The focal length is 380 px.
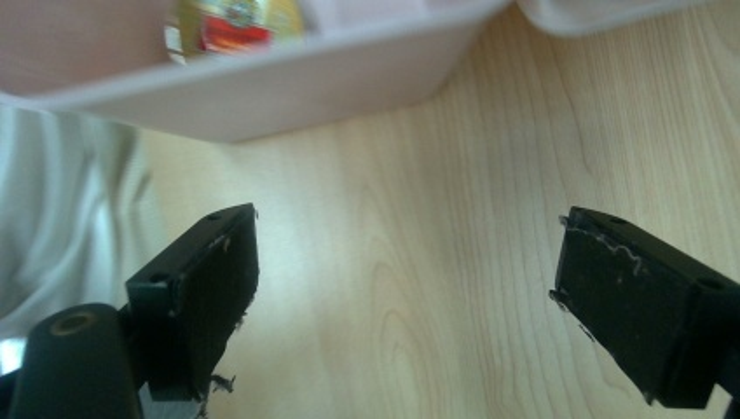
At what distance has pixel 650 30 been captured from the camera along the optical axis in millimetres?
210

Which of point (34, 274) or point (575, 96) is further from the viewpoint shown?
point (34, 274)

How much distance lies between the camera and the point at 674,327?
6.4 cm

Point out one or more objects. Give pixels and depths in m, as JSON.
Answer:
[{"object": "packet", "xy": [236, 20], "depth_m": 0.197}]

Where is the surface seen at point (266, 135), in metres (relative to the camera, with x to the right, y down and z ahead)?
(-0.060, -0.043, 0.220)

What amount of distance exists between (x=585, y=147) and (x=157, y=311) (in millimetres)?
226

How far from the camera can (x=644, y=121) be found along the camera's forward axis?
213 millimetres

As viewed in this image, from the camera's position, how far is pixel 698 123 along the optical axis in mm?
212

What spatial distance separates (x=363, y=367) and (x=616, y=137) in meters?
0.20

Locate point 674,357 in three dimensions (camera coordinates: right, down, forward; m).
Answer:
(0.052, 0.025, 0.064)

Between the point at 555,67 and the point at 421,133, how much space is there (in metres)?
0.08

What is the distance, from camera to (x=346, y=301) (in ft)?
0.74

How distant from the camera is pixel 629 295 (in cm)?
7.3

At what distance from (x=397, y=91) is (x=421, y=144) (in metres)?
0.05

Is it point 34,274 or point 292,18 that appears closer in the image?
point 292,18

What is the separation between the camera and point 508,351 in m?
0.22

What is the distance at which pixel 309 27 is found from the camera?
0.21 metres

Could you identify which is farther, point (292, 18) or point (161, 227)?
point (161, 227)
